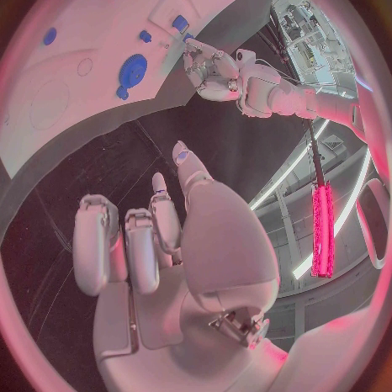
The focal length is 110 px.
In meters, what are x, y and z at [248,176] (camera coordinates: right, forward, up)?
(0.598, 1.207, 0.180)

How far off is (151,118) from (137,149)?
246 mm

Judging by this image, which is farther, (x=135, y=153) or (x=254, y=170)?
(x=254, y=170)

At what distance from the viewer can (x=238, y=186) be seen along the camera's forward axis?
4.132ft

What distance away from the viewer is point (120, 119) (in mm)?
248

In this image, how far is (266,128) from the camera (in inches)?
37.15

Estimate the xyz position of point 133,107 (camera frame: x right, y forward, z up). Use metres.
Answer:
(-0.177, 0.256, 0.205)

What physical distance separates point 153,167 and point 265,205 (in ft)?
10.027

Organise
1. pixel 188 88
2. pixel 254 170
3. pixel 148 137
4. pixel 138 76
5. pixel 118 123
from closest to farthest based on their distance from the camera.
pixel 138 76
pixel 118 123
pixel 188 88
pixel 148 137
pixel 254 170

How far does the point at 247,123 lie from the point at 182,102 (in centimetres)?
65.8

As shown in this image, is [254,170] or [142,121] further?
[254,170]

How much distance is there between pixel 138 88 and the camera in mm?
210

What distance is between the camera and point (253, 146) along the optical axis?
103.8 centimetres

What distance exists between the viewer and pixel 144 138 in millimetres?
863

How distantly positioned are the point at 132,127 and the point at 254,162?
1215 millimetres

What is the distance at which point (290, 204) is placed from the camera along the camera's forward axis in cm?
225.2

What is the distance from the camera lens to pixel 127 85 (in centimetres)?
15.5

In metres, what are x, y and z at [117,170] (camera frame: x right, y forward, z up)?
(-0.536, 0.656, 0.137)

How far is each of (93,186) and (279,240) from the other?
3.160 meters

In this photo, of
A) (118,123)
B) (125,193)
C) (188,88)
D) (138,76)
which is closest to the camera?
(138,76)

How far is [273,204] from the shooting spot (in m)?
2.637

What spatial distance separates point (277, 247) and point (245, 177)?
6.473 feet
